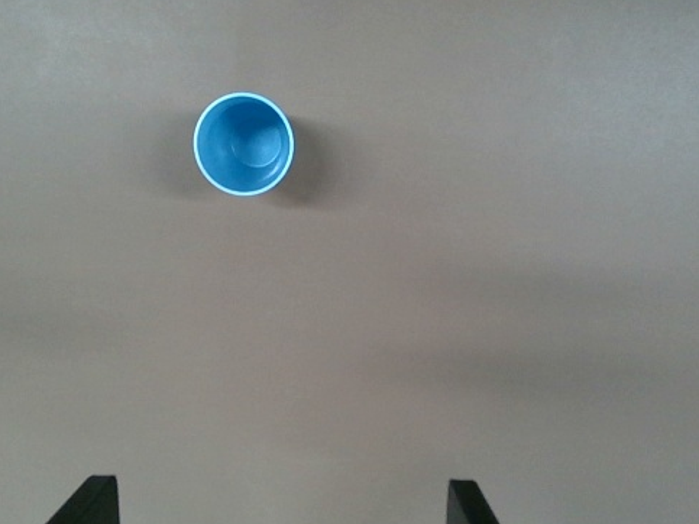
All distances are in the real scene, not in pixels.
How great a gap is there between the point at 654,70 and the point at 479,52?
166 mm

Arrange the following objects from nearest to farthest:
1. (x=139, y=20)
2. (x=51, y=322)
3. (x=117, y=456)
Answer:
(x=139, y=20)
(x=51, y=322)
(x=117, y=456)

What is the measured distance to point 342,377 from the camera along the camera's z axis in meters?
0.593

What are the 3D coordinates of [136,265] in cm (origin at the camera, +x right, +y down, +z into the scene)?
(-21.5, 0.4, 55.7)

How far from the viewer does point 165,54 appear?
1.695 ft

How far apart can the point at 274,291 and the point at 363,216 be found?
11.9 cm

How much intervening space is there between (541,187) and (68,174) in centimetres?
46.2

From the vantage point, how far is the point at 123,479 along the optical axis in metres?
0.609

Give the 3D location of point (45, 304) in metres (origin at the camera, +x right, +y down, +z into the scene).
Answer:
(-0.314, 0.044, 0.561)

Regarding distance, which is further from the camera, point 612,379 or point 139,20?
point 612,379

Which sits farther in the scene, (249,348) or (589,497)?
(589,497)

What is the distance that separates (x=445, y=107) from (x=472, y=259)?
15.1 centimetres

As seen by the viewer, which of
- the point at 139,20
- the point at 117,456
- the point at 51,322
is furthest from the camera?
the point at 117,456

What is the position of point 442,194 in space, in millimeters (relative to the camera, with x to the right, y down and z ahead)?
(90, -65, 556)

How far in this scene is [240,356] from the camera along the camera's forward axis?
0.583 metres

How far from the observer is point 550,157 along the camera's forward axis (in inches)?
21.77

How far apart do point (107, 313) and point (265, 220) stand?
19.2cm

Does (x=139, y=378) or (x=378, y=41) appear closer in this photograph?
(x=378, y=41)

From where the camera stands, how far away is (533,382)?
1.979 ft

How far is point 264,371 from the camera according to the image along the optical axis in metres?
0.587

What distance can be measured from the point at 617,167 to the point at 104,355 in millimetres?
552

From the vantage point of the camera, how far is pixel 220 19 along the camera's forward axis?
51.3 centimetres

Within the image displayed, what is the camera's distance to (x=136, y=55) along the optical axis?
1.691 ft
